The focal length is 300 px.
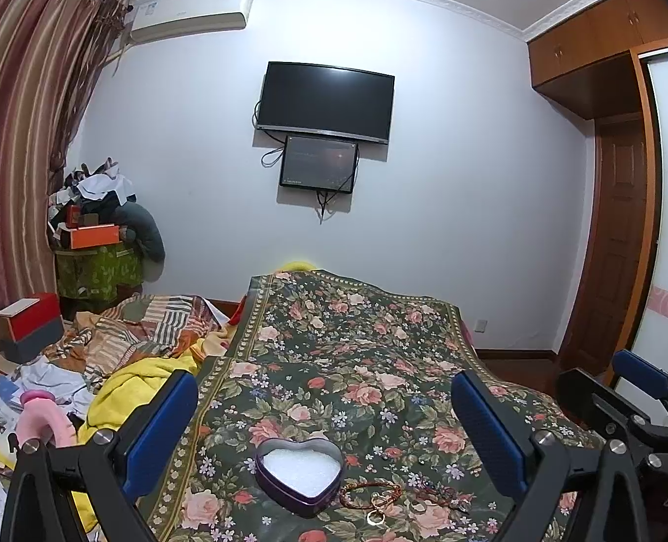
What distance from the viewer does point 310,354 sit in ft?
2.362

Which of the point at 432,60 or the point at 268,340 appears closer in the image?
the point at 268,340

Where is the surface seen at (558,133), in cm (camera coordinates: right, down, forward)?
(169.9, -106.4, 163.5)

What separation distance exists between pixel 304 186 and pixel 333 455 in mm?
1460

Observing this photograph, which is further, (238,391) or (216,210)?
(216,210)

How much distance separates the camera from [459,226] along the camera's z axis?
175.0 centimetres

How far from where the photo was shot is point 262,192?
1.648m

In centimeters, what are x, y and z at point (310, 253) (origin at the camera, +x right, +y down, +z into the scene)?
(-13.6, -10.1, 174.3)

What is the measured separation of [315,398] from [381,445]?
0.127 m

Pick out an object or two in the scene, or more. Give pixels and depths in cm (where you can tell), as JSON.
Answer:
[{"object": "television", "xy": [325, 102], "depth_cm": 149.0}, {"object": "reddish beaded bracelet", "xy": [369, 493]}, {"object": "flowered bedspread", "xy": [363, 364], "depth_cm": 55.0}, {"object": "heart-shaped tin", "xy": [300, 477], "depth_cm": 26.5}]

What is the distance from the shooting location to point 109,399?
1.285 ft

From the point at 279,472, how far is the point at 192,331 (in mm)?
866

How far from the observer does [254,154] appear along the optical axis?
1.596 m

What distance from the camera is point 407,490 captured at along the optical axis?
0.944ft

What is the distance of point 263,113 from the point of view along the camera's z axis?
149.0 cm

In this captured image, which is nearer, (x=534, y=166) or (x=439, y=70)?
(x=439, y=70)

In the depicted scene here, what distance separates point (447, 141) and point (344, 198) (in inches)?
29.02

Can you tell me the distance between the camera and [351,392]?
17.65 inches
